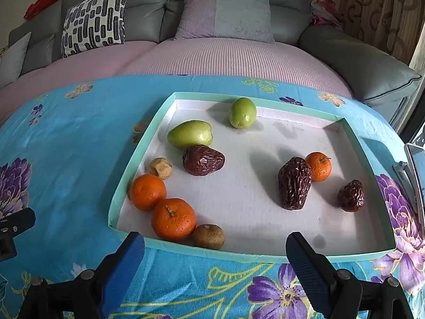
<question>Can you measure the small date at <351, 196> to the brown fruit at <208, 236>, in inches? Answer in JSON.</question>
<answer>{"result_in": 6.2}</answer>
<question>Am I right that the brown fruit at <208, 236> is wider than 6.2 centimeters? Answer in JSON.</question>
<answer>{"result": false}</answer>
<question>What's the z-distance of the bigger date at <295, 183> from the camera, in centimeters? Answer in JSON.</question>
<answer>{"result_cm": 18.6}</answer>
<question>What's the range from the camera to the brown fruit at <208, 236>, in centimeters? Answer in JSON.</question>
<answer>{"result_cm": 15.5}</answer>
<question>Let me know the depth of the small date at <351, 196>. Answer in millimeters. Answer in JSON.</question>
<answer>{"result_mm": 175}</answer>
